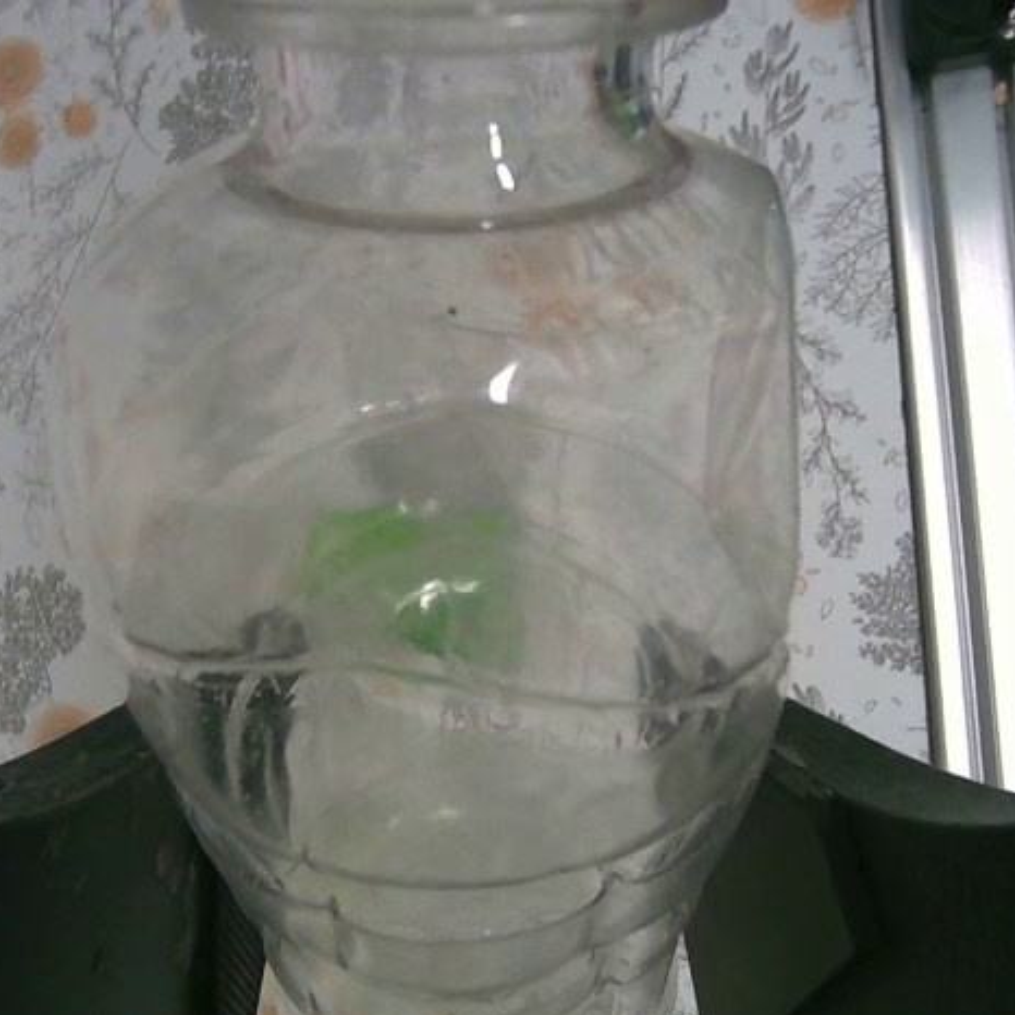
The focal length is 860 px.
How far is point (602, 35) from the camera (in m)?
0.37
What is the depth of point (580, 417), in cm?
34.3
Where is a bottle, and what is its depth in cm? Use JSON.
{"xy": [504, 332], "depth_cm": 34.2}
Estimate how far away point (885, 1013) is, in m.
0.07
